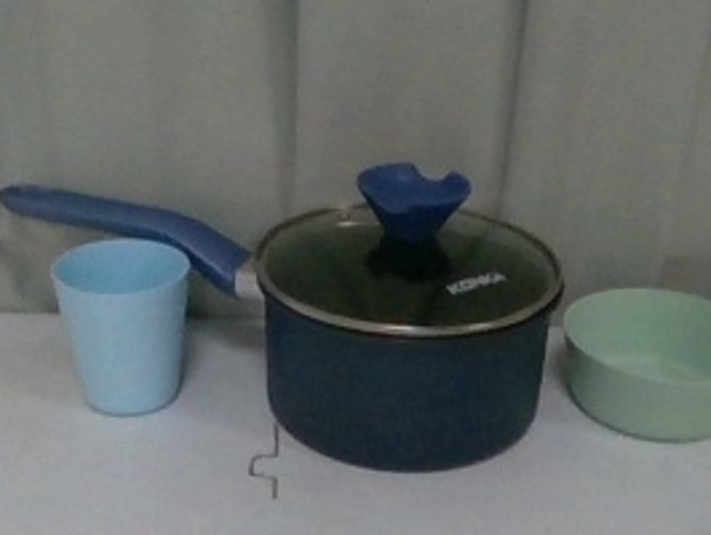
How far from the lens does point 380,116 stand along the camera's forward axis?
639mm

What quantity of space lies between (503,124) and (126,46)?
22.3 cm

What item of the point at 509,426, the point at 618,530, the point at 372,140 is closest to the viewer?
the point at 618,530

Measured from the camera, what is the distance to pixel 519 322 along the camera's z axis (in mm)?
555

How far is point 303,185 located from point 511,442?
0.652ft

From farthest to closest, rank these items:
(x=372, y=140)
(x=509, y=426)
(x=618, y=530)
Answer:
1. (x=372, y=140)
2. (x=509, y=426)
3. (x=618, y=530)

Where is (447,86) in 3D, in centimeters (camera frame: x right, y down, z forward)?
(5.3, -10.2, 63.3)

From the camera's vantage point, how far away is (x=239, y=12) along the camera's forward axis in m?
0.61

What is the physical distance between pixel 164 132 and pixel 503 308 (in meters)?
0.23

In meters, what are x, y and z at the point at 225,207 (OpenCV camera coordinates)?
(-0.080, -0.036, 0.666)

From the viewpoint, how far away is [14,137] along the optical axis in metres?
0.66

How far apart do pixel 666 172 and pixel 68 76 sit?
1.169ft

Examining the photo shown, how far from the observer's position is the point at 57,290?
57.9 centimetres

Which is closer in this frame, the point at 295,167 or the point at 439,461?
the point at 439,461

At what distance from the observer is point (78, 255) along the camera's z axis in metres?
0.62

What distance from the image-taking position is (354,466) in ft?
1.90

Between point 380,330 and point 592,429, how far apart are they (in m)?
0.17

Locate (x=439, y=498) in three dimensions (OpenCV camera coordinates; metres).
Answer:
(0.045, 0.122, 0.557)

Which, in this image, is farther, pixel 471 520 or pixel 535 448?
pixel 535 448

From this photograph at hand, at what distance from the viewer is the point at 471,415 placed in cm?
56.8

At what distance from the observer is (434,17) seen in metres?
0.61

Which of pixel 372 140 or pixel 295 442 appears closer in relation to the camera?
pixel 295 442

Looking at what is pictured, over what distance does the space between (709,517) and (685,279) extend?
19.6cm
